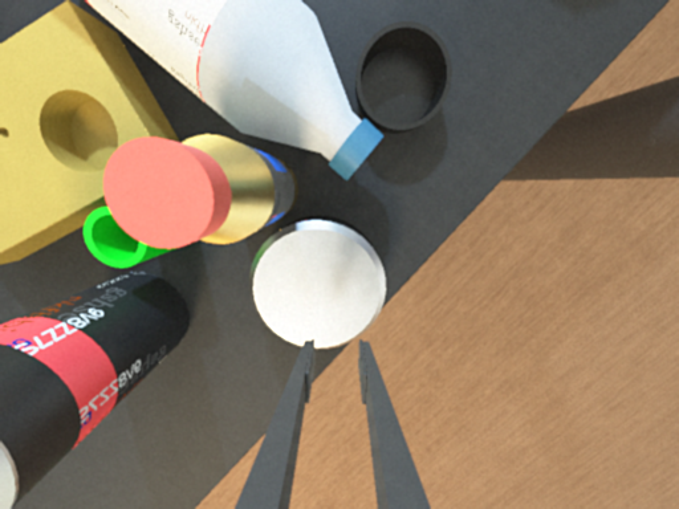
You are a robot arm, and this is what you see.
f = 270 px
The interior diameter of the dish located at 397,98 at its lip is 5 cm.
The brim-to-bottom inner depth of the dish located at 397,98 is 2 cm.
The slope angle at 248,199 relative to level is 70°.
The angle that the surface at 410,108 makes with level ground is 0°.
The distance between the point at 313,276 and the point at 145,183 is 10 cm.
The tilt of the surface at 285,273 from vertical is 90°.
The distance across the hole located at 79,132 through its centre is 4 cm.
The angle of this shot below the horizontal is 76°.
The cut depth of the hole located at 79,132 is 2 cm.
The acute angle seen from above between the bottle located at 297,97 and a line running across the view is 40°.
